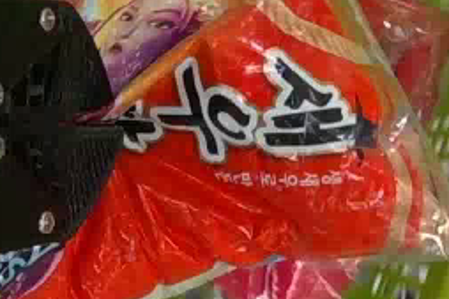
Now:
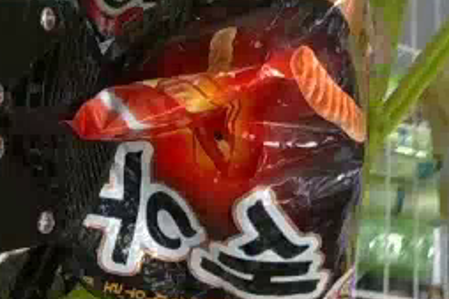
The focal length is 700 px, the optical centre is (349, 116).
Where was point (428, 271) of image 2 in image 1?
out of view
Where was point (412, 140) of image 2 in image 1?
out of view
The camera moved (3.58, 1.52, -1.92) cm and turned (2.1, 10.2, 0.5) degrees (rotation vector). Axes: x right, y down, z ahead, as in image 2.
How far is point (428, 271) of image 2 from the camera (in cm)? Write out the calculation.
Match in image 1: out of view, so can't triangulate
Estimated depth ~ 76.7 cm
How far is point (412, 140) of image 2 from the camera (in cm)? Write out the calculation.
Match in image 1: out of view, so can't triangulate
Estimated depth ~ 80.0 cm
